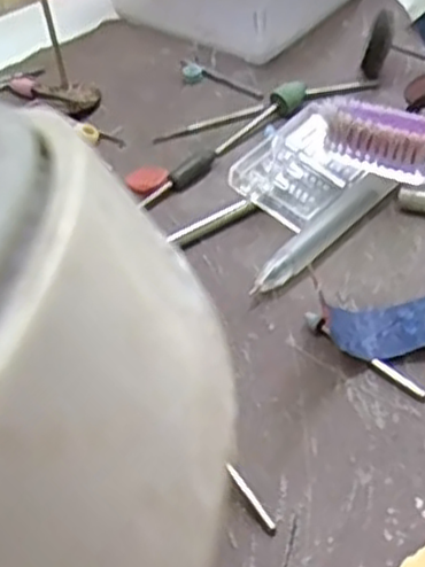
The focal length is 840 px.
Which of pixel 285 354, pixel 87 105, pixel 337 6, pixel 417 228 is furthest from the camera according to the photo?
pixel 337 6

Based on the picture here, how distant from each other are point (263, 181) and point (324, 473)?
10.6cm

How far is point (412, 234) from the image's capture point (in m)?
0.259

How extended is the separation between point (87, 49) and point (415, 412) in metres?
0.223

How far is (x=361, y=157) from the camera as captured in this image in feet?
0.872

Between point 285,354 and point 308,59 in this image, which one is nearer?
point 285,354

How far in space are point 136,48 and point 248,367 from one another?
0.180 meters

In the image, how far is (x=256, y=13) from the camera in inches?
12.60

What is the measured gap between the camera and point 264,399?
21.9cm

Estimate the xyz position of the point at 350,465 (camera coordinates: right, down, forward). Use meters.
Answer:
(0.034, 0.045, 0.202)

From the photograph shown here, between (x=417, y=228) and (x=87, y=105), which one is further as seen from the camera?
(x=87, y=105)

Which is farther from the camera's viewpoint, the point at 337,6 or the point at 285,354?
the point at 337,6

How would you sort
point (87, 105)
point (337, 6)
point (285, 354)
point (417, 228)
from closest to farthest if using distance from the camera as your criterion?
point (285, 354) < point (417, 228) < point (87, 105) < point (337, 6)

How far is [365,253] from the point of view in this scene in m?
0.256

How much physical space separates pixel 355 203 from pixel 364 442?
0.287ft

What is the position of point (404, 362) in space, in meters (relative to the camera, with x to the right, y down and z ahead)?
(0.052, 0.021, 0.223)

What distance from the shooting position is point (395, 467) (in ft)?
0.654

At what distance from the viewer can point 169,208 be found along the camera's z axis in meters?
0.282

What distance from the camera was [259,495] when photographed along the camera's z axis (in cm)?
19.7

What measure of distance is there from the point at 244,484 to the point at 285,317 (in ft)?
0.190

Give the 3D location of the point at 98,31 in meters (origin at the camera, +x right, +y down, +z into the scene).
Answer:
(-0.048, -0.107, 0.369)

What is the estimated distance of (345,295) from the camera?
243 mm
